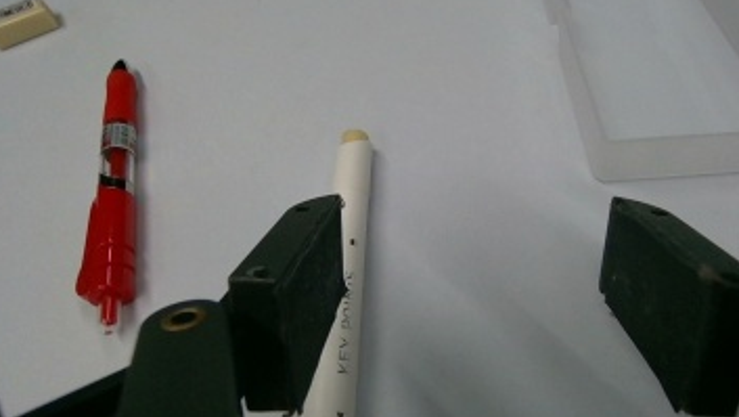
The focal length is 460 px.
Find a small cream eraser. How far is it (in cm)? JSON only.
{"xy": [21, 22], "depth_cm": 25.4}
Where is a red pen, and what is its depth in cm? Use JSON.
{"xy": [114, 198], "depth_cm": 16.1}
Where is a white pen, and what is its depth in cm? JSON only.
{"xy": [354, 288], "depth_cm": 12.9}
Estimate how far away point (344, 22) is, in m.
0.230
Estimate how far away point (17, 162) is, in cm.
19.5
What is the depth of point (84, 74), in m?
0.231
